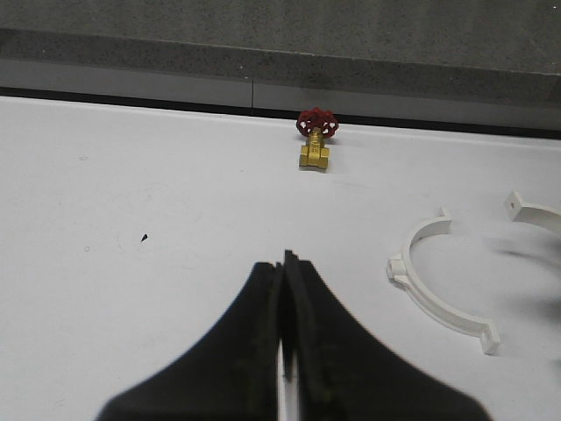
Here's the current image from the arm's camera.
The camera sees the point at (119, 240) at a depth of 0.417 m.
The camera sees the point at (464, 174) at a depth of 0.521 m.
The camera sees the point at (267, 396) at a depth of 0.063 m.
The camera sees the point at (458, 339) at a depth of 0.360 m.
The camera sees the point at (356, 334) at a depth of 0.082 m.
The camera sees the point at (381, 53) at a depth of 0.532 m.
